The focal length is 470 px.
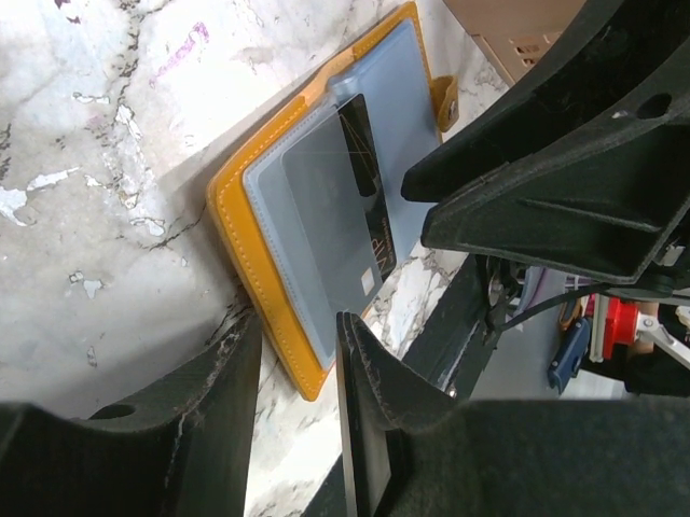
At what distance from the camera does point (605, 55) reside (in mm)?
174

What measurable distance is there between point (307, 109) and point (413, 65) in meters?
0.084

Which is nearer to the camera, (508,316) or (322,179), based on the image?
(322,179)

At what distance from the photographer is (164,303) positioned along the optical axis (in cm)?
13.2

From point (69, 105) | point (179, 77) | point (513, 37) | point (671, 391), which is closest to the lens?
point (69, 105)

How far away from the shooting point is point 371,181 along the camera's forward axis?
0.203 meters

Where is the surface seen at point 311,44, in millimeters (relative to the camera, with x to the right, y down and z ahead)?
(-13, -79, 172)

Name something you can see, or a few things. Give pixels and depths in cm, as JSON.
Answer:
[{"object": "orange-tan card holder", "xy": [238, 221], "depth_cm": 14.1}, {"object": "black card marked VIP", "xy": [363, 183], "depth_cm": 19.9}]

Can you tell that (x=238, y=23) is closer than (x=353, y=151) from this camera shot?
Yes

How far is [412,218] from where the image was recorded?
0.239 metres

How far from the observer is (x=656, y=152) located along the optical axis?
0.158 metres

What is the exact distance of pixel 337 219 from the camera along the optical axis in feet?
0.609

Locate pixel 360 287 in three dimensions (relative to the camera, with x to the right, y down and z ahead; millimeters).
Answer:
(7, 13, 208)

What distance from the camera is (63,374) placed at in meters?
0.110

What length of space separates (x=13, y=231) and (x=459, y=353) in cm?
31.3

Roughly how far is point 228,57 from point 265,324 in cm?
8.7

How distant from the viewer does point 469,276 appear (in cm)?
35.9

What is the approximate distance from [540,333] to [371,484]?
0.606 meters
